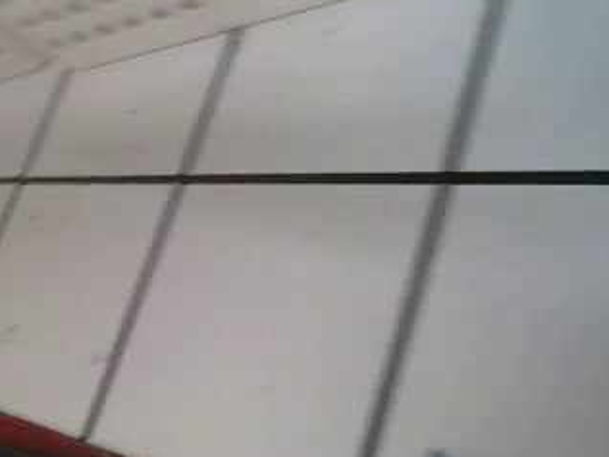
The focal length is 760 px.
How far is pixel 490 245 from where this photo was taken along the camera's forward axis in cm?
20.2

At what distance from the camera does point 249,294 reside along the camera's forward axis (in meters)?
0.234

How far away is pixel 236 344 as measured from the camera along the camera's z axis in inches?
8.96

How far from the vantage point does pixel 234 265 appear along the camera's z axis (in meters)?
0.242

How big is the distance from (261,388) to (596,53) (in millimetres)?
124

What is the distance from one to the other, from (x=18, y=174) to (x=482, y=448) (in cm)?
24.1

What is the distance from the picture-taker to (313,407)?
0.205 m

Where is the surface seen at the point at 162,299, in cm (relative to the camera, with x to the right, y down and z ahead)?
(-4.7, 2.4, 25.1)

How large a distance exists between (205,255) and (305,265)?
4.0 centimetres

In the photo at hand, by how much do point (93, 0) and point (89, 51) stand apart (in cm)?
4.0

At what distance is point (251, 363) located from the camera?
0.727ft

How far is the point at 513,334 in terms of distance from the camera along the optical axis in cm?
18.8

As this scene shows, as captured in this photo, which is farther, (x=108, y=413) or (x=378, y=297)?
(x=108, y=413)

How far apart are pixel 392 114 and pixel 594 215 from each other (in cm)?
6.9

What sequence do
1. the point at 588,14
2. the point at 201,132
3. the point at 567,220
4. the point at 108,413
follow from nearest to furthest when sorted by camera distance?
the point at 567,220
the point at 588,14
the point at 108,413
the point at 201,132

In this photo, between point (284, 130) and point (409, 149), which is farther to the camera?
point (284, 130)

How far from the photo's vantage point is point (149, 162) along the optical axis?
28.7cm

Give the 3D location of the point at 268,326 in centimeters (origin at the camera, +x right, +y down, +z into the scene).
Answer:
(-1.1, 2.9, 22.5)

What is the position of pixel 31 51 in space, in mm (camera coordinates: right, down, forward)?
(-126, -83, 346)

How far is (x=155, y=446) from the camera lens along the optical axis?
22.4 cm

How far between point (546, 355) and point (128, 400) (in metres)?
0.128

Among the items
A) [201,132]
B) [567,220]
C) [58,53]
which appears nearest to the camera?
[567,220]

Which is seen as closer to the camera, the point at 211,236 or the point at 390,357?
the point at 390,357
